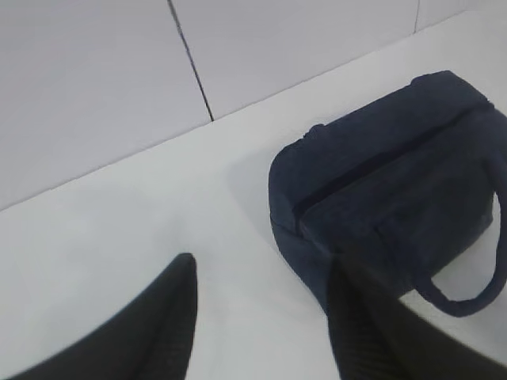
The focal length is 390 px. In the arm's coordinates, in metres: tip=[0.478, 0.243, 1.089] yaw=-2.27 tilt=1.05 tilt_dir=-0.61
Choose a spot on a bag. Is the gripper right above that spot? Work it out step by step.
Bag: at (388, 183)
Spot straight below the gripper: below the picture
Error right in the picture ≈ 0.085 m
Error up in the picture ≈ 0.145 m
Picture right, in the arm's axes = (cos(yaw), sin(yaw)) = (cos(-2.27), sin(-2.27)) = (-0.644, -0.765)
Picture up, in the arm's axes = (-sin(yaw), cos(yaw)) = (0.765, -0.644)
Move = error right × picture right + error up × picture up = 0.085 × (-0.644, -0.765) + 0.145 × (0.765, -0.644) = (0.056, -0.158) m
Target = tip + move = (0.478, 0.243) + (0.056, -0.158) = (0.534, 0.085) m
Distance to move = √(0.056² + (-0.158)²) = 0.168 m
Lined up (within 0.02 m)? 0.168 ≥ 0.02, so no
